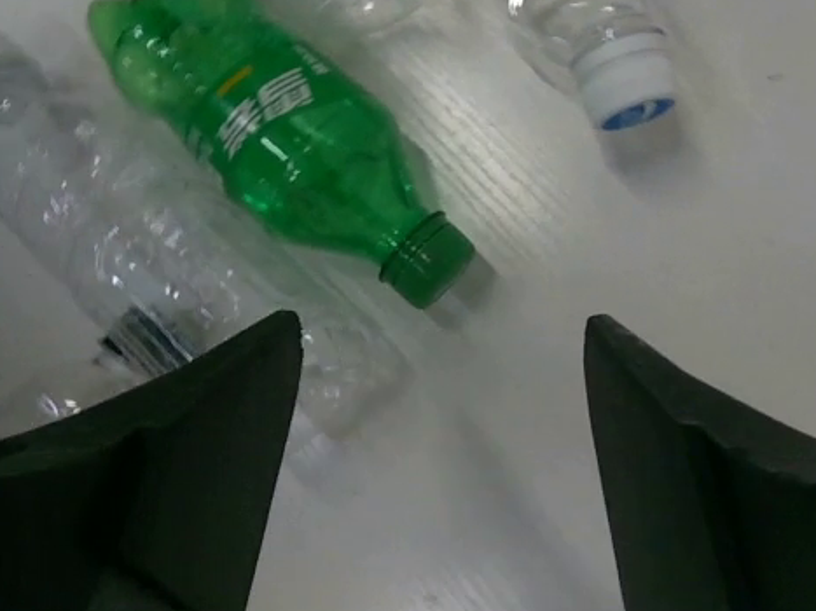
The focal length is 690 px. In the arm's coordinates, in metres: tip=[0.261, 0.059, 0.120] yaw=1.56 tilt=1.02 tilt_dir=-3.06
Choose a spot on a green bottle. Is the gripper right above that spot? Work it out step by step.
Green bottle: pixel (287, 133)
Where the gripper would land: (497, 334)
Gap right in the image ≈ -0.062 m
Gap up in the image ≈ 0.063 m
Image right, in the arm's axes = (cos(yaw), sin(yaw)) = (cos(1.56), sin(1.56)) = (0.011, 1.000)
Image up, in the arm's axes = (-sin(yaw), cos(yaw)) = (-1.000, 0.011)
Move = gap right · image right + gap up · image up = -0.062 · (0.011, 1.000) + 0.063 · (-1.000, 0.011) = (-0.064, -0.061) m
New position = tip + move = (0.261, 0.059) + (-0.064, -0.061) = (0.197, -0.002) m
Length of the move = √((-0.064)² + (-0.061)²) = 0.088 m
Lined up (within 0.02 m)? 0.088 ≥ 0.02, so no
